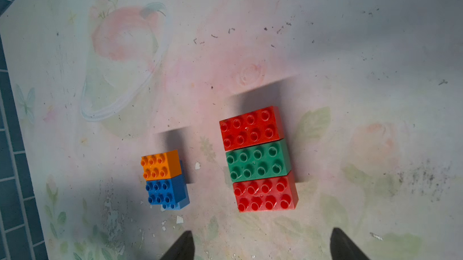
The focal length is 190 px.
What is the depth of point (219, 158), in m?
0.260
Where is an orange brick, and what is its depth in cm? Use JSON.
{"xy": [161, 165], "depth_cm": 25.1}
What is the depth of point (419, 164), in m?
0.174
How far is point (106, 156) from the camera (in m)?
0.363
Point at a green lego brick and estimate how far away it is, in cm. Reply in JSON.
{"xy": [259, 161], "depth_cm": 19.4}
